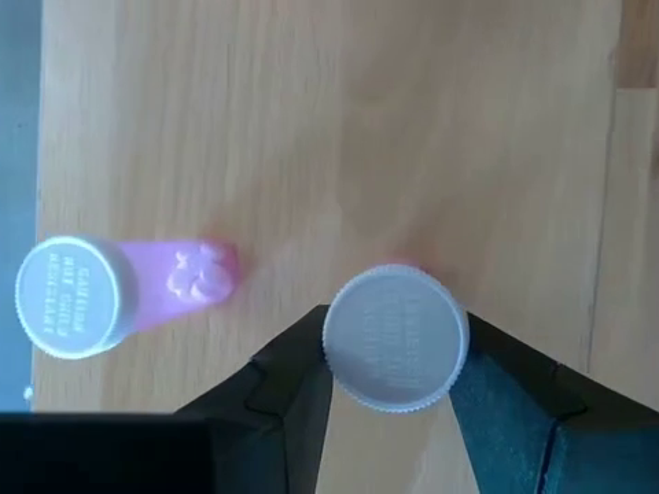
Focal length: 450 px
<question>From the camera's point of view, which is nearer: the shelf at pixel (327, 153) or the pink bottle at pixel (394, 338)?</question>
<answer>pink bottle</answer>
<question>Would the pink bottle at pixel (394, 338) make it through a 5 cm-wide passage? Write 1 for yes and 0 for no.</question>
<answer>1</answer>
